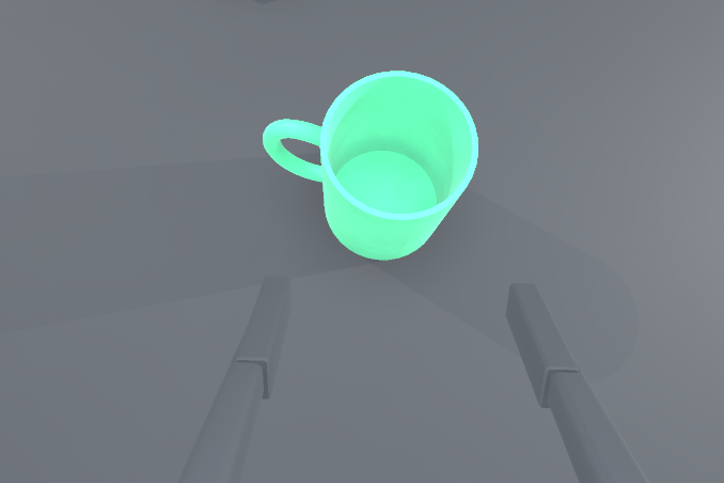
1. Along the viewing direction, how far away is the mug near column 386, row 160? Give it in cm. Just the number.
39.2
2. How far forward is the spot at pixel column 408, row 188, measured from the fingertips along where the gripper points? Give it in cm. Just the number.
21.4
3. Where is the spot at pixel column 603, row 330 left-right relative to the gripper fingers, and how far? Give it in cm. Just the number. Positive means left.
-14.1
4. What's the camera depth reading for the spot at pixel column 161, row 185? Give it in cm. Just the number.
38.6
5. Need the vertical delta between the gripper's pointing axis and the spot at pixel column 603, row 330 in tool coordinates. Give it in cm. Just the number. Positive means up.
-12.6
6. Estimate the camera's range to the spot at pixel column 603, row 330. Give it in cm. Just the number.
37.2
